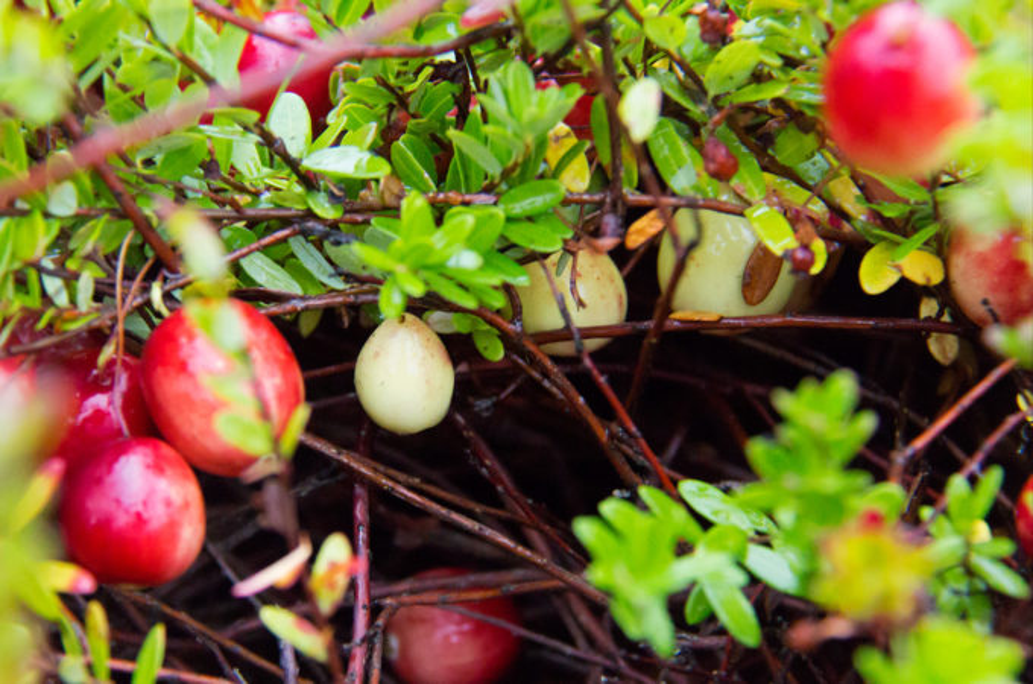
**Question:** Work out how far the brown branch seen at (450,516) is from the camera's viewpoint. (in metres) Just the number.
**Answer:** 0.143

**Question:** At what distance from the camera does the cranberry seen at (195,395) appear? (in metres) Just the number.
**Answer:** 0.123

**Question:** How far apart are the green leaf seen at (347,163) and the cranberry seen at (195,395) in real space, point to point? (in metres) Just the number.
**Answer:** 0.030

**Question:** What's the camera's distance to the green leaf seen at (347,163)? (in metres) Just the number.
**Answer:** 0.132

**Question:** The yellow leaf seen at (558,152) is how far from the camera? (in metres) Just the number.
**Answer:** 0.144

